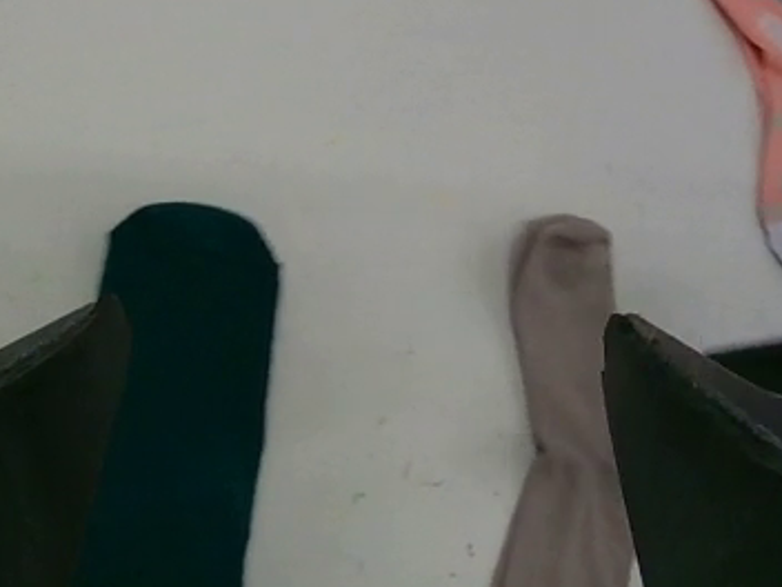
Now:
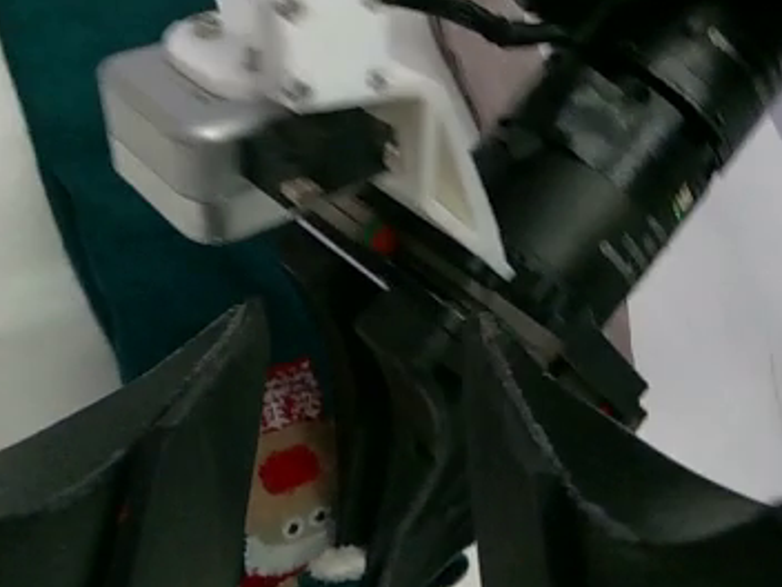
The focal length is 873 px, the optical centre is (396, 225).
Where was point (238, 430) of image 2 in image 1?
on the gripper
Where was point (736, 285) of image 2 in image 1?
hidden
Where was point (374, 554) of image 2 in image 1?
out of view
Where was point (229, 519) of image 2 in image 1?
on the gripper
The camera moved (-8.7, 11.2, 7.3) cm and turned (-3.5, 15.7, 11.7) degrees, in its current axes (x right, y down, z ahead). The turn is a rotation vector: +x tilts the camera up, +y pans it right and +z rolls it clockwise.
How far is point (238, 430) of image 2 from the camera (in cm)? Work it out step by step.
Same point in image 1: it moves with the camera, so can't triangulate
Depth ≈ 11.0 cm
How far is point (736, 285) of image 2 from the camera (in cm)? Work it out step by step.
Same point in image 1: hidden, so can't triangulate
Depth ≈ 53.6 cm
